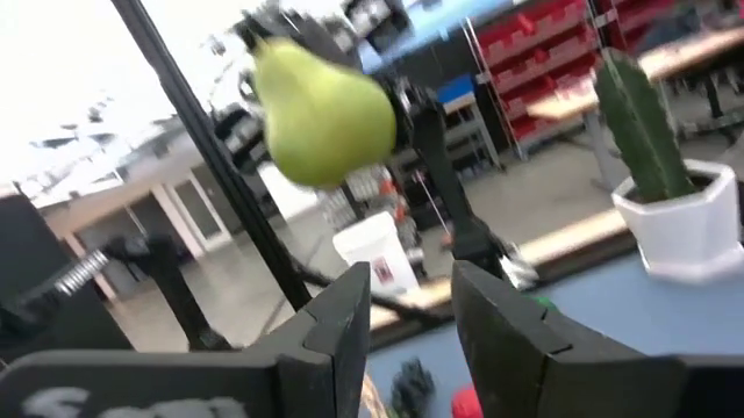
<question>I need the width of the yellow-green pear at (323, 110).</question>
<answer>7.5 centimetres</answer>
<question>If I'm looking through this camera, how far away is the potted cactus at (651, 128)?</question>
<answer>51.7 centimetres</answer>
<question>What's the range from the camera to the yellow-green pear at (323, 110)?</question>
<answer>20.4 centimetres</answer>
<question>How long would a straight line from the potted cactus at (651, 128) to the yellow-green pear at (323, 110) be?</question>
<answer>52.3 centimetres</answer>
